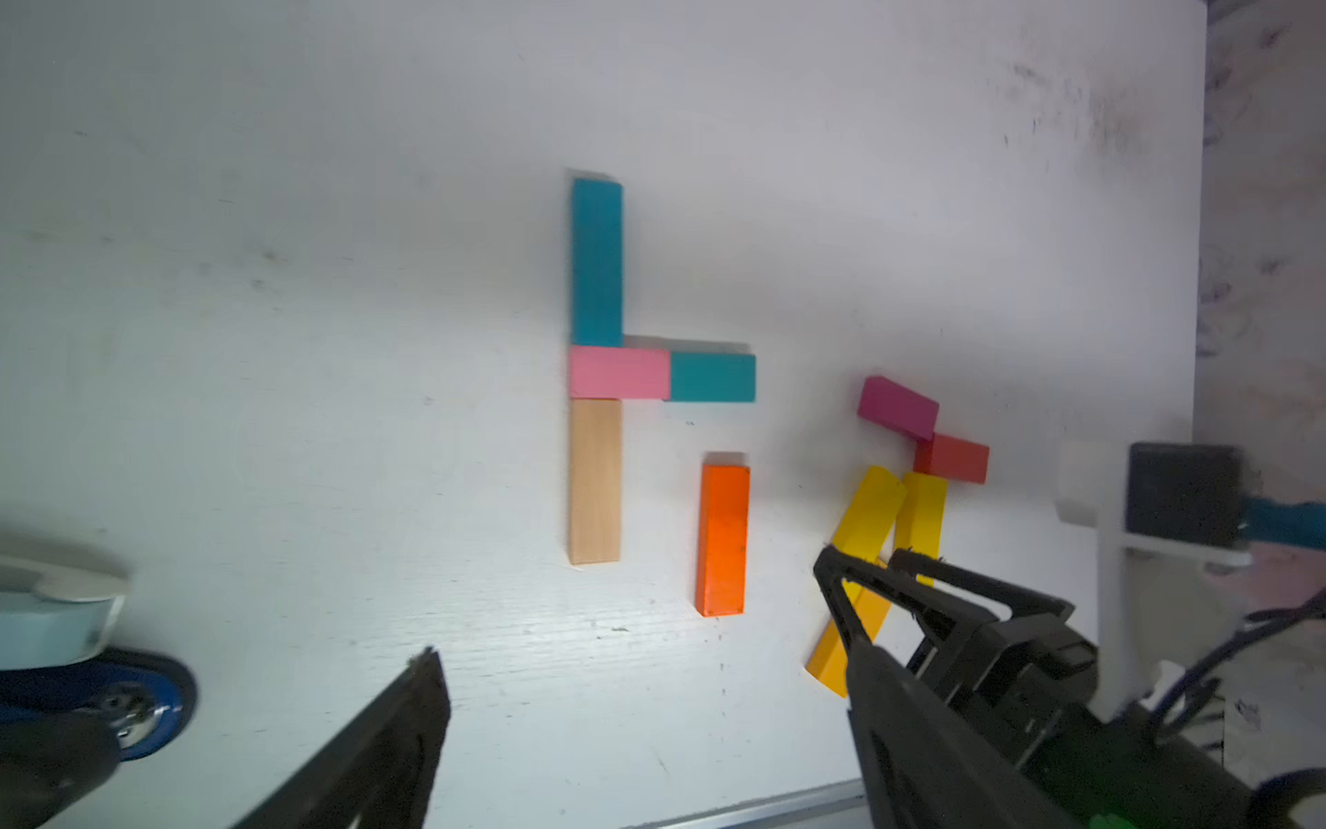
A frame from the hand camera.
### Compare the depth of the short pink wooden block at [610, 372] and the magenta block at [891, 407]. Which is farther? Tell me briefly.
The magenta block, I'd say.

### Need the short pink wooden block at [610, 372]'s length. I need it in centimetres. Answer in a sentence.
I'd put the short pink wooden block at [610, 372] at 6.0 centimeters.

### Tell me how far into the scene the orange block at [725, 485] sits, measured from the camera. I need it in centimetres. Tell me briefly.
Maybe 29.6 centimeters.

